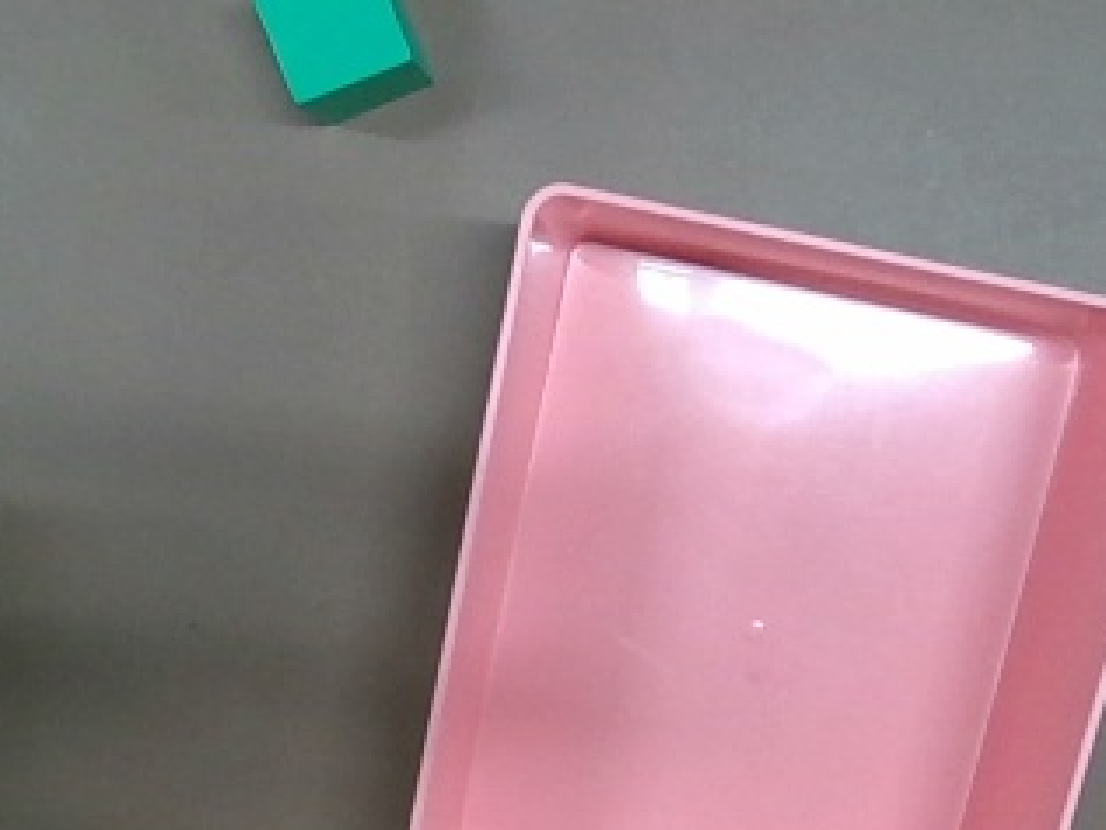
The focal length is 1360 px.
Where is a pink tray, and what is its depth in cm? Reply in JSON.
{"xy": [810, 523], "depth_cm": 58.2}
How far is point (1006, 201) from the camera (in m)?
0.558
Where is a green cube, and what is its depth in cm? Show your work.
Pixel: (327, 8)
Opposite edges: (278, 57), (401, 7)
Size in the image = √((401 - 278)² + (57 - 7)²) = 133 px
Real size ≈ 5.1 cm
Distance = focal length × real size / size in the image = 1360 × 5.1 / 133 = 52.2 cm
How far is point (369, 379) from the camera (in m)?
0.578
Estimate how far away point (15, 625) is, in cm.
60.2
